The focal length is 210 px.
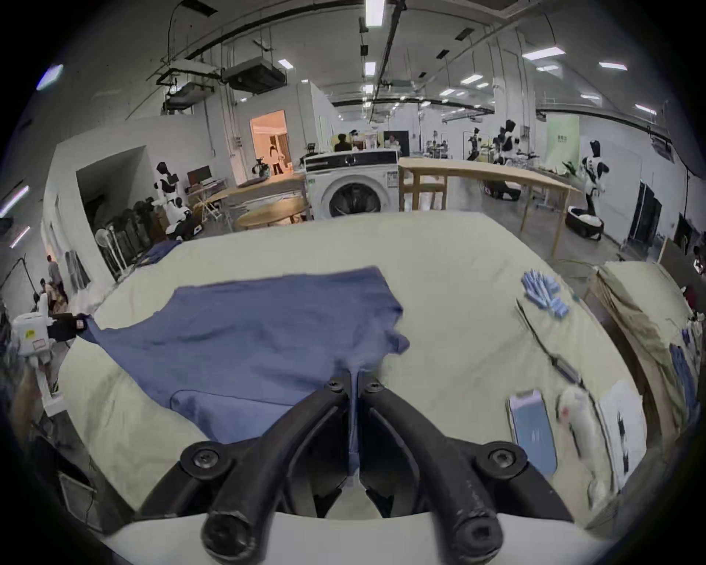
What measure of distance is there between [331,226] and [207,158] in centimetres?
613.2

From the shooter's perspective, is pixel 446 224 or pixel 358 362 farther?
pixel 446 224

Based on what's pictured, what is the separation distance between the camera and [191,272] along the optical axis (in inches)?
25.84

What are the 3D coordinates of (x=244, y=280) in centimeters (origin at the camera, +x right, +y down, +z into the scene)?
(-31.3, -0.5, 55.4)

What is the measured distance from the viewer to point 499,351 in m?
0.29

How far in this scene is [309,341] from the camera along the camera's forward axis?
1.173ft

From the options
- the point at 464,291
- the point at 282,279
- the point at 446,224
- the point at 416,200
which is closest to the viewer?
the point at 464,291

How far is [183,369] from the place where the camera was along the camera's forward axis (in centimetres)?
29.1

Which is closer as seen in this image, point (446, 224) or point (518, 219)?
point (446, 224)

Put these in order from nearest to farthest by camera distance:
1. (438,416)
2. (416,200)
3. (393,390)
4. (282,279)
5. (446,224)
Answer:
(438,416) → (393,390) → (282,279) → (446,224) → (416,200)

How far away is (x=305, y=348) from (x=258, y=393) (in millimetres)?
112

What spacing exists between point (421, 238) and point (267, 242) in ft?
1.94

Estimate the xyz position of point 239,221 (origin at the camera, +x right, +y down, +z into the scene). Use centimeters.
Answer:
(-102.7, -55.1, 166.1)

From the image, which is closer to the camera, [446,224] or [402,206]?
[446,224]

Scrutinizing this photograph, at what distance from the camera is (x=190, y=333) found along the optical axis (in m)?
0.38

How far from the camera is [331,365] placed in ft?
1.00

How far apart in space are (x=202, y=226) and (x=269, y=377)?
413.6cm

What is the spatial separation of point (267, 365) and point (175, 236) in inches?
157.65

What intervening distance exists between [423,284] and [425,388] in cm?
25.9

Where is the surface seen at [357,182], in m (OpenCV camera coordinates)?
(0.032, -0.633, 1.224)

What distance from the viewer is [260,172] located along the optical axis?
2.92 meters

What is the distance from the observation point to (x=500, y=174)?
3.518ft

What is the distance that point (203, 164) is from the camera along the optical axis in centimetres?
414.2
